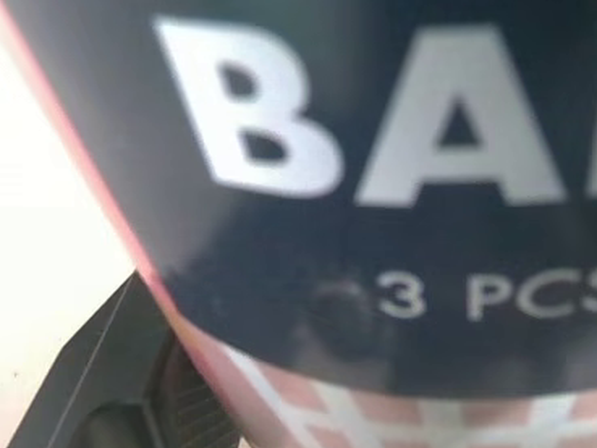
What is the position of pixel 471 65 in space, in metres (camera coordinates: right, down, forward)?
(0.011, -0.010, 0.039)

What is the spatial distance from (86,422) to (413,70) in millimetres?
44

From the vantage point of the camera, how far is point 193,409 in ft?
0.222

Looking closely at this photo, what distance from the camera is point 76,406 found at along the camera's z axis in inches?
2.44

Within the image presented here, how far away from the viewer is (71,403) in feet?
0.205

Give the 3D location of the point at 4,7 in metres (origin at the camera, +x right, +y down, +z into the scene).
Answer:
(-0.023, -0.017, 0.052)

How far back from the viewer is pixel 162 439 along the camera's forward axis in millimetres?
64

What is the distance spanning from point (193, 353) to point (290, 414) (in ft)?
0.037

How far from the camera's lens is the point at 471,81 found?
0.039 m

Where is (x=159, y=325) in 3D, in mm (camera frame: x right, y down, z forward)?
(-14, 10, 67)

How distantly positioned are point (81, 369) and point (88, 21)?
3.4 cm

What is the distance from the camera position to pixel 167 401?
0.064 metres

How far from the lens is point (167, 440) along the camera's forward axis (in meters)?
0.065

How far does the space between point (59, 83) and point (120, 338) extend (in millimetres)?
26

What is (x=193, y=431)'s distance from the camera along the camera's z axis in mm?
68

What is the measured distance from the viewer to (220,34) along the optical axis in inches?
1.67
